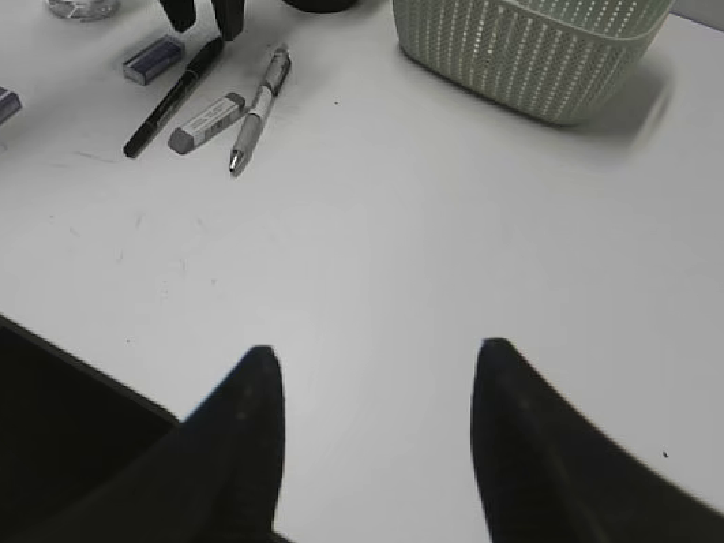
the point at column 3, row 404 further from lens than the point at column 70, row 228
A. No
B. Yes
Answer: B.
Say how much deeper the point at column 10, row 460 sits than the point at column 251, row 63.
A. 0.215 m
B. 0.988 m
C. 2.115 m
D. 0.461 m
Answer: D.
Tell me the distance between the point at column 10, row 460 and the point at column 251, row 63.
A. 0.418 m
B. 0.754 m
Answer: B.
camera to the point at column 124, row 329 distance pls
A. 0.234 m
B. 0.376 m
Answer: B.
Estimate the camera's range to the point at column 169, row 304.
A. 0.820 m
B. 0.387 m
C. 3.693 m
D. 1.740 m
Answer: B.
